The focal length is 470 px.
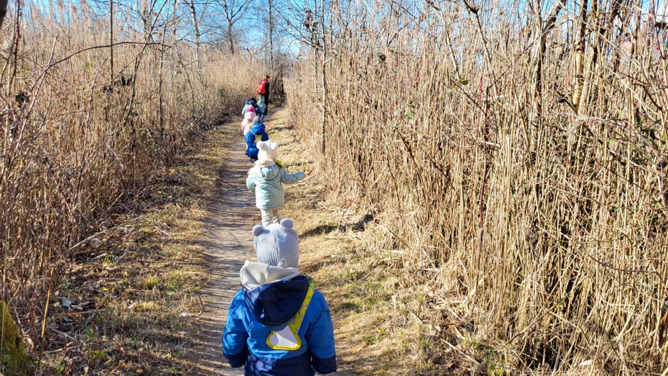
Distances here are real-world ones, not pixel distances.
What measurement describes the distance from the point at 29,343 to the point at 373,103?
3806 millimetres

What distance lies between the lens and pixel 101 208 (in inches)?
202

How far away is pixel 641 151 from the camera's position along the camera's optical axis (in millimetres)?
2109

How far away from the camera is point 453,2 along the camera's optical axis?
3.48 m

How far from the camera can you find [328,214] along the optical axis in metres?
6.01

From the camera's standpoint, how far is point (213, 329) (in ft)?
11.3

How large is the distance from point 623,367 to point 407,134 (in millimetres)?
2601

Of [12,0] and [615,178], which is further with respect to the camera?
[12,0]

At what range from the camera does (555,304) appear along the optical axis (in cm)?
266

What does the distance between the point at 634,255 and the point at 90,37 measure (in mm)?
6611

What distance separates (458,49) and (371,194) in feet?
7.20

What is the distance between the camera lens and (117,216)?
5301 mm

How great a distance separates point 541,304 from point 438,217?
50.2 inches

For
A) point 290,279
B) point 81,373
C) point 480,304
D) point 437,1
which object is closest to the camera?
point 290,279

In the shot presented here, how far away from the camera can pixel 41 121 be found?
3.23 m

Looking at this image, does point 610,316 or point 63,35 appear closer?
point 610,316

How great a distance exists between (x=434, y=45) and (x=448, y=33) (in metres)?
0.37

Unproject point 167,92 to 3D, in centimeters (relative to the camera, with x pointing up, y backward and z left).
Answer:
(177, -876, 308)

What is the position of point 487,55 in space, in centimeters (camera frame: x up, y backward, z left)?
(85, -304, -99)

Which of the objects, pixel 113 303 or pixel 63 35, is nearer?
pixel 113 303

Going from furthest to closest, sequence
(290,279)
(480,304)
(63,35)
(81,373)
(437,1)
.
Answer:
(63,35)
(437,1)
(480,304)
(81,373)
(290,279)

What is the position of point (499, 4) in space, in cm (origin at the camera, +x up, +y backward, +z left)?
(121, -312, -109)

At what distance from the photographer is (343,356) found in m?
3.23
